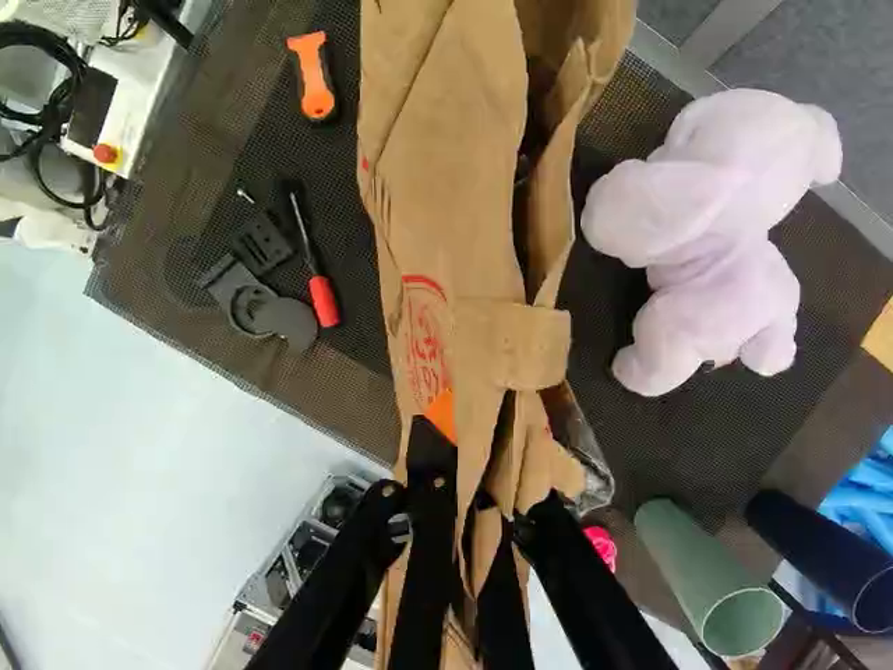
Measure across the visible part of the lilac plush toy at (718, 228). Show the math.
Physical span ≈ 25.3 cm
Endpoints: (695, 100), (743, 364)
Span in the image = √((743 − 695)² + (364 − 100)²) = 268 px
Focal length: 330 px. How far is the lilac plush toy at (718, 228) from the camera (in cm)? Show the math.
Depth = focal length × physical span ÷ span in the image = 330 × 25.3 ÷ 268 = 31.2 cm
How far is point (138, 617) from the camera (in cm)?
126.0
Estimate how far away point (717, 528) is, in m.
0.497
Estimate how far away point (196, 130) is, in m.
0.408
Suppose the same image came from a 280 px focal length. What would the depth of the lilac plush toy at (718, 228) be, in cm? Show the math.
Depth = focal length × physical span ÷ span in the image = 280 × 25.3 ÷ 268 = 26.4 cm
